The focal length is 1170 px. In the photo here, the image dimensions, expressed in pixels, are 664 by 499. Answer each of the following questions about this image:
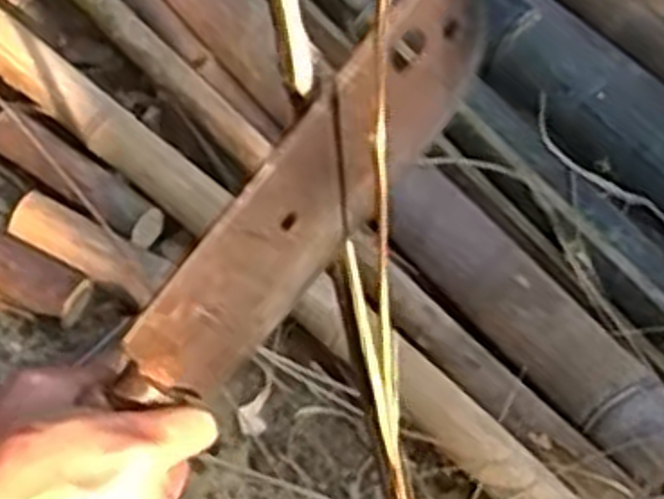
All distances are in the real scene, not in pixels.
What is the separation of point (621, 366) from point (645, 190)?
0.814 ft

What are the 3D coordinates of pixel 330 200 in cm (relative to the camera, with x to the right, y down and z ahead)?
(-0.1, -2.1, 51.6)

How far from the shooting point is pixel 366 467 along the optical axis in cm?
127.1

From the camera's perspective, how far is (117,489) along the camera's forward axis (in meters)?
0.47

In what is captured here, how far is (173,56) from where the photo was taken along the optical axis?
58.11 inches

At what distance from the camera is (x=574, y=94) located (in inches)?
57.46

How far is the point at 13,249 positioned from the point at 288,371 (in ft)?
1.16

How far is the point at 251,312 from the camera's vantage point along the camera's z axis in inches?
20.36

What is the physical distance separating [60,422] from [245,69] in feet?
3.62

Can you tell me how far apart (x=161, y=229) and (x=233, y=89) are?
23.0 centimetres

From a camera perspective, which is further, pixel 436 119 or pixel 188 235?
pixel 188 235

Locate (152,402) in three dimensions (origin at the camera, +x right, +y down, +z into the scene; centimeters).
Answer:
(-7.6, 6.5, 49.2)

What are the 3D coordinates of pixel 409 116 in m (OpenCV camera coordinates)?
(0.034, -0.059, 0.527)

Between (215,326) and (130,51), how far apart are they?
1066mm

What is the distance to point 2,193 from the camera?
4.761 feet

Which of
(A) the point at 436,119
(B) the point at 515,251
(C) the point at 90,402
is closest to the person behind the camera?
(C) the point at 90,402

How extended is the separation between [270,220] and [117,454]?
4.59 inches

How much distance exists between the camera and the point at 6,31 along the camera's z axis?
4.950ft

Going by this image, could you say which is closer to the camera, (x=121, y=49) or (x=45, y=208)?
(x=45, y=208)

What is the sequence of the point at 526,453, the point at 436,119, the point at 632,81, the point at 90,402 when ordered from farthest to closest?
the point at 632,81 → the point at 526,453 → the point at 436,119 → the point at 90,402

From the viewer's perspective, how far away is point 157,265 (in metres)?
1.35

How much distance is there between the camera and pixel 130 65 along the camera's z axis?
1.56 metres

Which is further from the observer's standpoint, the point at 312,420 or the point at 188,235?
the point at 188,235
